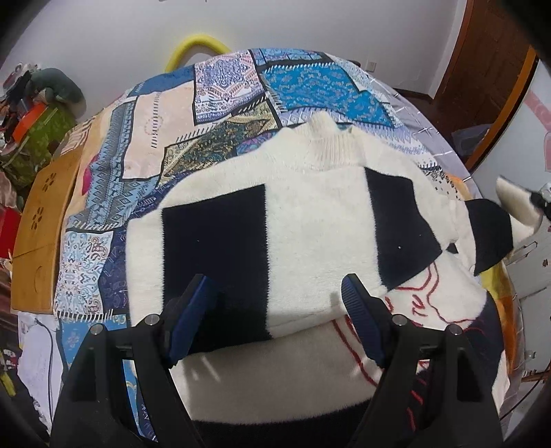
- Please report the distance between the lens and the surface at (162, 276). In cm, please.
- Approx. 16.8 centimetres
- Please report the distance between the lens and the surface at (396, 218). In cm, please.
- Approx. 19.5 centimetres
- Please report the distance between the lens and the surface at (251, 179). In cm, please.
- Approx. 21.2 centimetres
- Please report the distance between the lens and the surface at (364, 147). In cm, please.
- Approx. 23.5 centimetres
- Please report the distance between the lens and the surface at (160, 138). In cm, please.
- Approx. 39.9 centimetres
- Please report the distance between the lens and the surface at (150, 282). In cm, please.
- Approx. 16.5 centimetres
